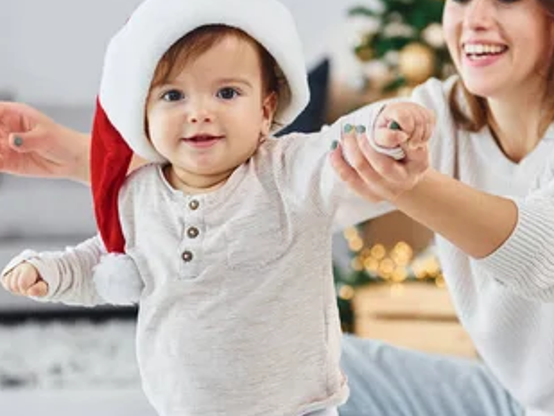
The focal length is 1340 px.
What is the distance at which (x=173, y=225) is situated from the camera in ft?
4.88

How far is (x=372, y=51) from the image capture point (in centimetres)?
409

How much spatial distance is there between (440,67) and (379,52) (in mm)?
190

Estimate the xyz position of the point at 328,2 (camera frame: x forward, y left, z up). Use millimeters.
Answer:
(5667, -220, 869)

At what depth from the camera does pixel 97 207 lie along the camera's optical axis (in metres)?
1.54

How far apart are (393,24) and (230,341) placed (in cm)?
277

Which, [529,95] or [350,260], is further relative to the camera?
[350,260]

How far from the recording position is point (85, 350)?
4.05 m

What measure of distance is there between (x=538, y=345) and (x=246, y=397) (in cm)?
49

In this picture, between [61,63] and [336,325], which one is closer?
[336,325]

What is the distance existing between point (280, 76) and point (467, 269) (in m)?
0.49

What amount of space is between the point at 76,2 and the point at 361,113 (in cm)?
453

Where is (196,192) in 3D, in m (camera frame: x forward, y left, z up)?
(1.49, 0.09, 0.02)

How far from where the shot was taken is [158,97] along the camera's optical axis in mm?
1462

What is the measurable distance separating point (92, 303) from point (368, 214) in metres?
0.34

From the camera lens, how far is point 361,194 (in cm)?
133

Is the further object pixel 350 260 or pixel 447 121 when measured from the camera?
pixel 350 260

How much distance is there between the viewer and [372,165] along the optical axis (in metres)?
1.29

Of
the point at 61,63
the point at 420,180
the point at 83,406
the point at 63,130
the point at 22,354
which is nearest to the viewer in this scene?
the point at 420,180

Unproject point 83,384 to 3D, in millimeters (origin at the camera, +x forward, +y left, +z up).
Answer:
(3650, 530, -484)

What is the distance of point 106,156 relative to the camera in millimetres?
1543

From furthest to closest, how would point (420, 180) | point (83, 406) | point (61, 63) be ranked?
point (61, 63) > point (83, 406) > point (420, 180)

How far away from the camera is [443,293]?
3.85 m
